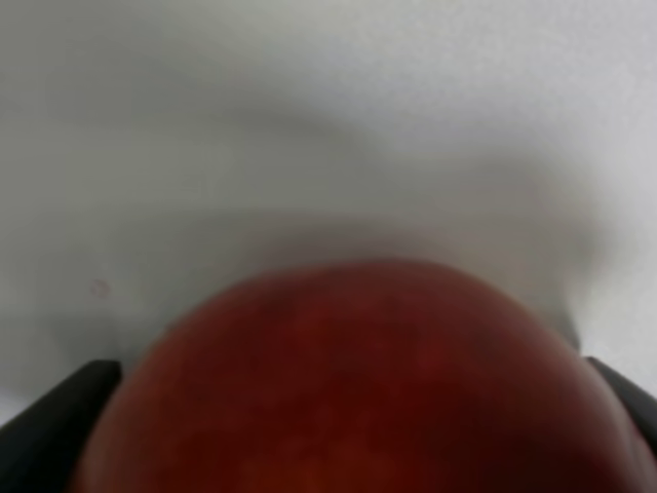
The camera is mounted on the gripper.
[request] how far away is the spot at pixel <9, 60> from the camera in this shot
(Unit: cm)
[reply] 10 centimetres.
[request] Find the distance between the spot at pixel <608, 314> and the camera. (Unit: cm)
[reply] 11 centimetres.
[request] Depth to the spot at pixel <573, 243>, please. (Unit: cm)
[reply] 11 centimetres.
[request] From the viewpoint of this shot, is the spot at pixel <394, 101> under 6 centimetres away?
[reply] No.
[request] From the camera, how far is the spot at pixel <613, 199>? (Unit: cm)
[reply] 11 centimetres.
[request] what depth is the spot at pixel <59, 229> at
(Unit: cm)
[reply] 11 centimetres.
